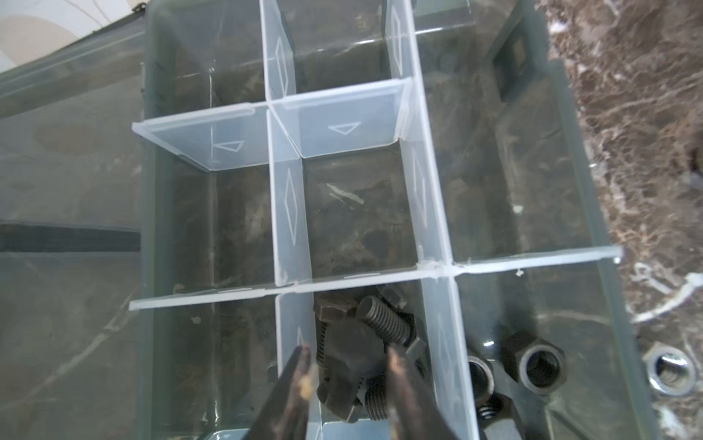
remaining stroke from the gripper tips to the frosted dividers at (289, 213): 43mm.
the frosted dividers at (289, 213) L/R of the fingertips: Left.
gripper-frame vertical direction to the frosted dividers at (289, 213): Up.
